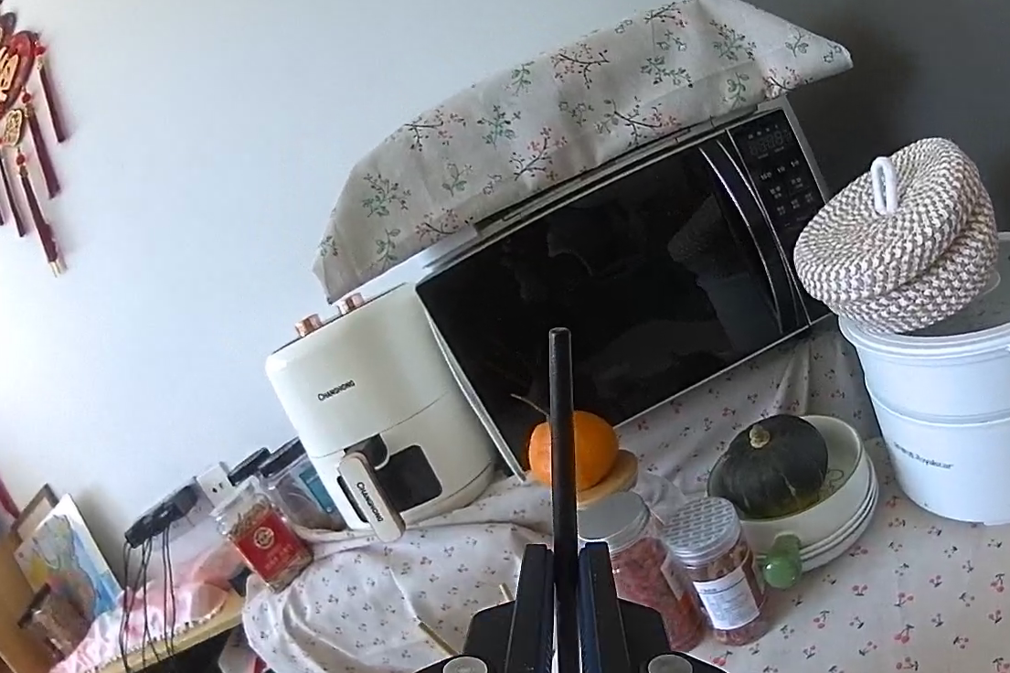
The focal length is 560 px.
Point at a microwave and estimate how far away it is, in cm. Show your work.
Location: (664, 258)
Opposite edges: (589, 174), (694, 385)
Size in the image = √((694 - 589)² + (385 - 174)²) = 236 px
Physical size ≈ 25.6 cm
Distance = focal length × physical size / size in the image = 560 × 25.6 / 236 = 60.7 cm
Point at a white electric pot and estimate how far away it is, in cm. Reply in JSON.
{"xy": [994, 402], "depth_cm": 31.3}
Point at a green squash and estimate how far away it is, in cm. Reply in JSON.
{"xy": [770, 468], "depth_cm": 45.5}
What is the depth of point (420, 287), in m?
0.554
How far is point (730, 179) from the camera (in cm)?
53.8
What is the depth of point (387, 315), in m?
0.657
